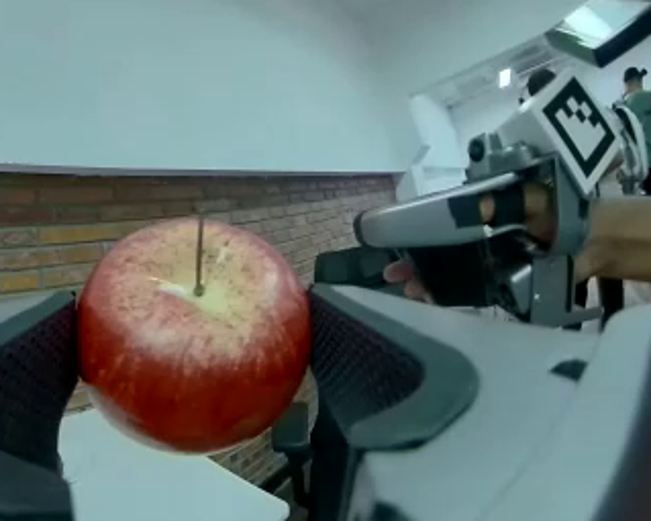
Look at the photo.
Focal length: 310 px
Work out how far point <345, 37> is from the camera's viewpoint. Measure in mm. 2383 millimetres.
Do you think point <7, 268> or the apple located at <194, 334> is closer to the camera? The apple located at <194, 334>, I think.
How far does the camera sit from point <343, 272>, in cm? I'd say 134.2 centimetres.
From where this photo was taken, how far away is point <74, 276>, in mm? The camera is 677 millimetres from point <74, 276>.
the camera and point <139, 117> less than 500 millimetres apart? No.
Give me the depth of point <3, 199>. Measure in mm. It's roughly 485 millimetres from the lens.
